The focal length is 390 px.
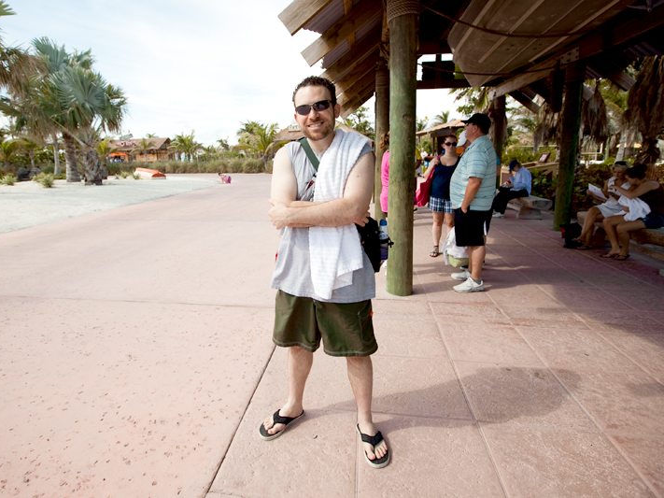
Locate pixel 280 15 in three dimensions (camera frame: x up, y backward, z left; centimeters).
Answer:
(189, -315, 41)

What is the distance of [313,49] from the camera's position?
500cm

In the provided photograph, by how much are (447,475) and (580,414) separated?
96cm

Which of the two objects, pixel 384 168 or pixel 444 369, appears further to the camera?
pixel 384 168

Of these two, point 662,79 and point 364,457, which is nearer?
point 364,457

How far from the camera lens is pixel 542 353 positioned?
111 inches

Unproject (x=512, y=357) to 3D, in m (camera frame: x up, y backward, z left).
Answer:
(-0.77, -2.77, -1.29)

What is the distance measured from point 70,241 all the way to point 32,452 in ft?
18.4

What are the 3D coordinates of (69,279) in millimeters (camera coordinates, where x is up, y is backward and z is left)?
(-357, -4543, 3046)

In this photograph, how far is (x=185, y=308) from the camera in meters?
3.68

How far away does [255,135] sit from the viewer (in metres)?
48.6

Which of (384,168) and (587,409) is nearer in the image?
(587,409)

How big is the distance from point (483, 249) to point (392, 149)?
1437 millimetres

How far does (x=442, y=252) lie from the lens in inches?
224

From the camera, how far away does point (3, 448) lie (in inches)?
76.9

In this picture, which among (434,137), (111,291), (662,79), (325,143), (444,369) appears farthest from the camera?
(434,137)

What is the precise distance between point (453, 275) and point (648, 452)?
9.07 feet

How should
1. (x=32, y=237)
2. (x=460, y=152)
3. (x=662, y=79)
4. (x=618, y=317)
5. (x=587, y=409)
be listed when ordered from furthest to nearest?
(x=662, y=79), (x=32, y=237), (x=460, y=152), (x=618, y=317), (x=587, y=409)

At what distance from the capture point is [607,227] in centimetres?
545

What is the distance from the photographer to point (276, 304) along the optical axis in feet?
6.47

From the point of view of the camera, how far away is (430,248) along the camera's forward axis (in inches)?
238

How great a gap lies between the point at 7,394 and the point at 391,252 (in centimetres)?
310

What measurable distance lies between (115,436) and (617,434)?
8.54 feet
